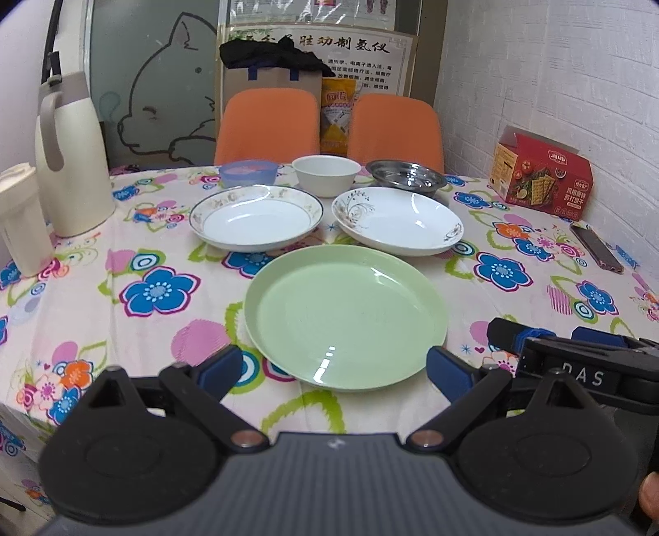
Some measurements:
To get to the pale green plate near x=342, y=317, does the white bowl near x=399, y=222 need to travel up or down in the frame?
down
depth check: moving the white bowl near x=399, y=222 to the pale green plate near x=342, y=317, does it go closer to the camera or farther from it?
closer
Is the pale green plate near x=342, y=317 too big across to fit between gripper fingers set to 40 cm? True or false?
false
